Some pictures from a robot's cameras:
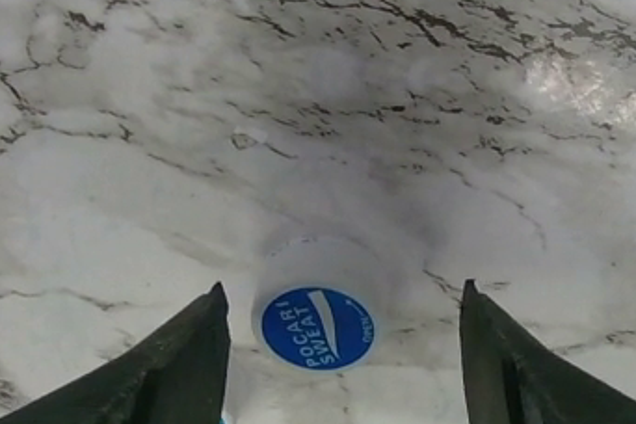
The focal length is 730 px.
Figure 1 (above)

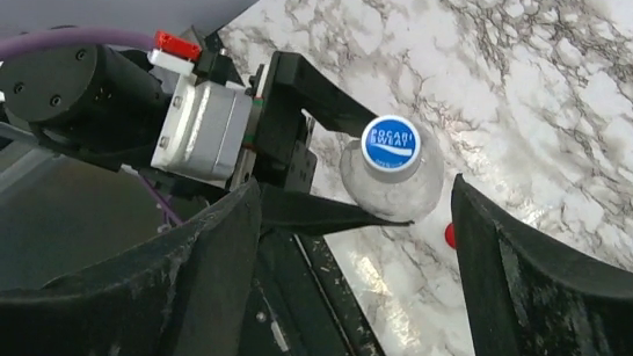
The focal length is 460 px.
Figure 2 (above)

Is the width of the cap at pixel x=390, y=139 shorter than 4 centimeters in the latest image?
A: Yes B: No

A: Yes

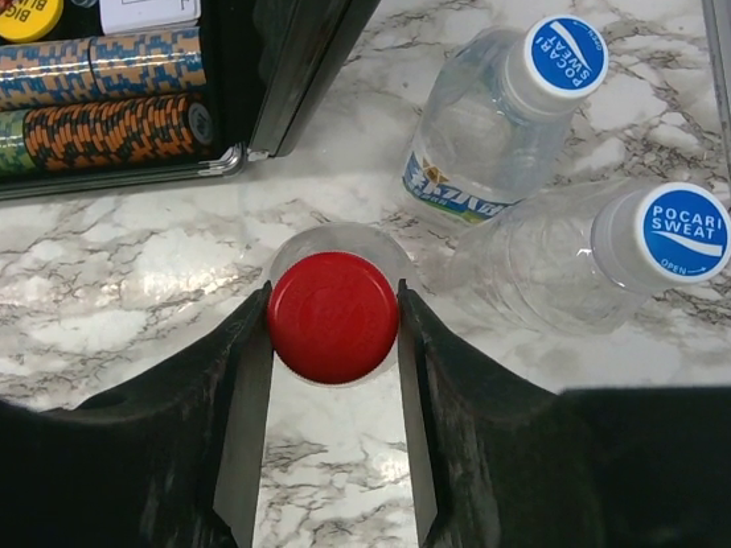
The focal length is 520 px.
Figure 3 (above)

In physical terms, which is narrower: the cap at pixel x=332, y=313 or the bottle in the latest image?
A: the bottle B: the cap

B: the cap

